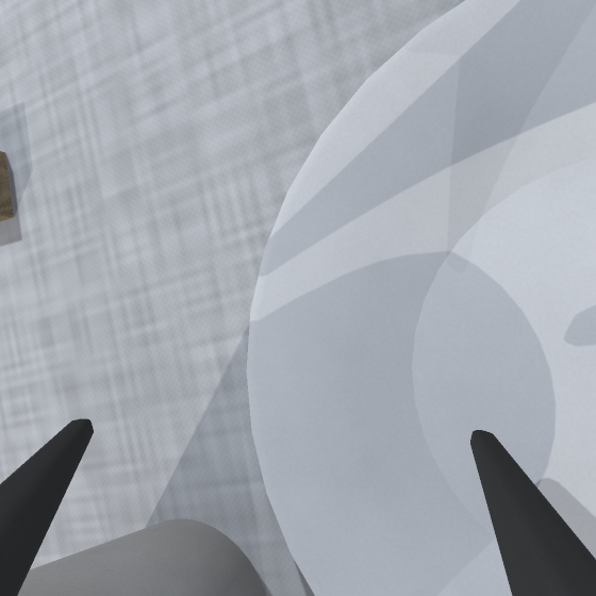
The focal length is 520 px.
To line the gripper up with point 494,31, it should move 4.8 cm to the right and 8.3 cm up.
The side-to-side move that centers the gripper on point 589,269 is 7.6 cm to the right.
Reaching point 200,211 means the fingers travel 3.3 cm to the left, 2.6 cm up and 7.8 cm forward.
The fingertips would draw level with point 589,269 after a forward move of 2.9 cm.
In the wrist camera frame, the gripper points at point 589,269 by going up.
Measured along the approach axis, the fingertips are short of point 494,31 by 4.8 cm.
